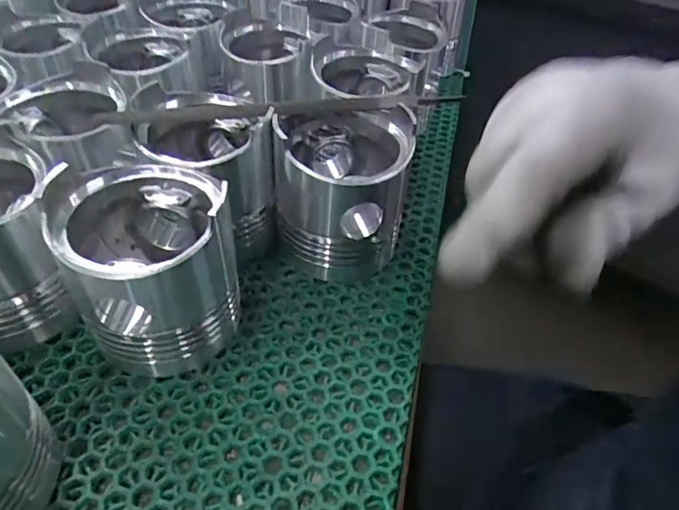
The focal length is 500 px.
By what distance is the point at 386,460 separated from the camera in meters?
0.249

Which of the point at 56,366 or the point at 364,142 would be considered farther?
the point at 364,142

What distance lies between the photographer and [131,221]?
281 mm

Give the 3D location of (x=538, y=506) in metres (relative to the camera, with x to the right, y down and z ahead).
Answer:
(0.132, 0.166, 0.329)

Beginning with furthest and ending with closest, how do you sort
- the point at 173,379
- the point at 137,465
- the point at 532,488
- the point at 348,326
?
1. the point at 532,488
2. the point at 348,326
3. the point at 173,379
4. the point at 137,465

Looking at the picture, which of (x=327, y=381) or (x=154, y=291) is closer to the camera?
(x=154, y=291)

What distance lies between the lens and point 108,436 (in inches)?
9.76

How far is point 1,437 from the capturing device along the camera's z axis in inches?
8.19

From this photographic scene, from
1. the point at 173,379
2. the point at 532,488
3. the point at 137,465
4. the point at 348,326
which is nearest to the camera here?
the point at 137,465

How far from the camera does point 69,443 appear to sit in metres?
0.243

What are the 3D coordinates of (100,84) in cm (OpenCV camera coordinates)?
(-15.7, -11.2, 32.6)

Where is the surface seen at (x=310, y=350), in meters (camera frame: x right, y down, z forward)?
(-0.017, 0.056, 0.294)

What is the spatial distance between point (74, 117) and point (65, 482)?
0.759 ft

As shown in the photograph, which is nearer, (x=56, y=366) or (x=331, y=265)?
(x=56, y=366)

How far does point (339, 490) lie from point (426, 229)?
0.202m

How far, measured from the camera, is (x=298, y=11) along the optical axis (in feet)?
1.360

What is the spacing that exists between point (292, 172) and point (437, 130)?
9.30 inches

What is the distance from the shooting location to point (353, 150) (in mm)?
336

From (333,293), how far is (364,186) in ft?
0.265

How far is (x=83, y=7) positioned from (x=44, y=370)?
0.355 metres

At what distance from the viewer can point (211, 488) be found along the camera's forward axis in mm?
234

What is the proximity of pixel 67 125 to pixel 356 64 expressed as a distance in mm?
219

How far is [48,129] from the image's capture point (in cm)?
33.9
